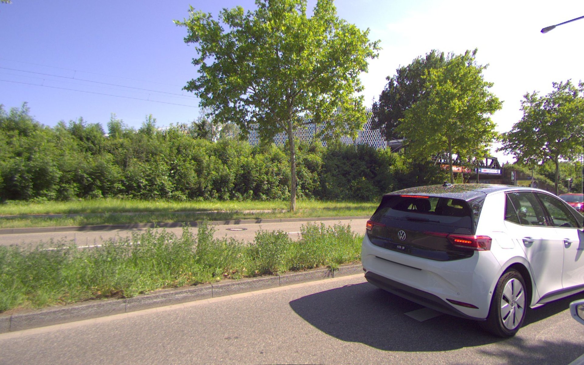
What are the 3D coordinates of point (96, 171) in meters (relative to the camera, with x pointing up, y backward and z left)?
(0.93, -21.10, 13.91)

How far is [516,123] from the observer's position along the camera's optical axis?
3326 centimetres

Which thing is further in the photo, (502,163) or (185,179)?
(502,163)

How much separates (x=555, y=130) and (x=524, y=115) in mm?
3837

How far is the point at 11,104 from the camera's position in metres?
23.7

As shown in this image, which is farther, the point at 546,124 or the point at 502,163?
the point at 502,163

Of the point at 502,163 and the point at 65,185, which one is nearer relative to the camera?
the point at 65,185

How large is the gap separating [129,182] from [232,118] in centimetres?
1195

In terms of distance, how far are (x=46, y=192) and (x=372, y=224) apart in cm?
2261

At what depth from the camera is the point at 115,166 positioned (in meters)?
21.6

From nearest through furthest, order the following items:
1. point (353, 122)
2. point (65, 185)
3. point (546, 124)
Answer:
point (353, 122)
point (65, 185)
point (546, 124)

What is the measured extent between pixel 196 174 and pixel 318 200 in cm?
1073

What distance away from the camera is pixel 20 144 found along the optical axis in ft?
73.6

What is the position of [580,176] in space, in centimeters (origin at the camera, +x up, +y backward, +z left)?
(152, -6006, -5737)

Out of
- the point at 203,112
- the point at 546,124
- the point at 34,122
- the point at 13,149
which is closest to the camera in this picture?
the point at 203,112

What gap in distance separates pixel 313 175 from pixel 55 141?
21884 millimetres

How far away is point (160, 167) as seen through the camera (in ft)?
74.4

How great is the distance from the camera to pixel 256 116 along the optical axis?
16280 mm

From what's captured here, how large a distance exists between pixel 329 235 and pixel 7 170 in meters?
21.8

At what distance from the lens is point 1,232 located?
8.61m

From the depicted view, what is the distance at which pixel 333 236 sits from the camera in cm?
656

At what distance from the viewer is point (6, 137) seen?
72.2 feet

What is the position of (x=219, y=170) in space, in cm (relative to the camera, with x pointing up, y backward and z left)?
(115, -2482, 622)
